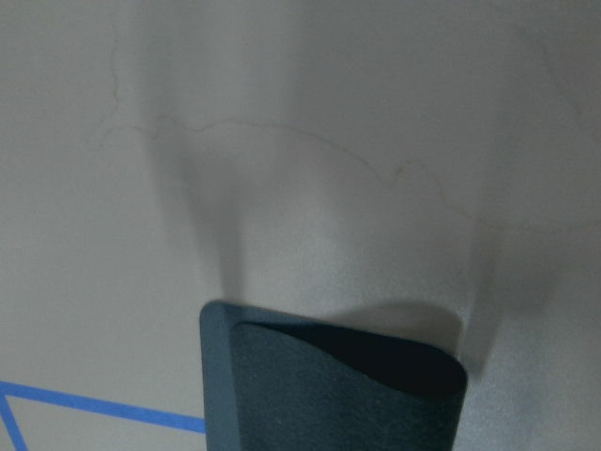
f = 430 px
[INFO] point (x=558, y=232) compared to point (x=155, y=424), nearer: point (x=558, y=232)
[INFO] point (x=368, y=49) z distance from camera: 12.1 centimetres
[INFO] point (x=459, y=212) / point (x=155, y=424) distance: 17.7 centimetres
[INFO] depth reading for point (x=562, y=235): 12.8 centimetres
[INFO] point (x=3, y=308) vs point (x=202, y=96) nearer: point (x=202, y=96)
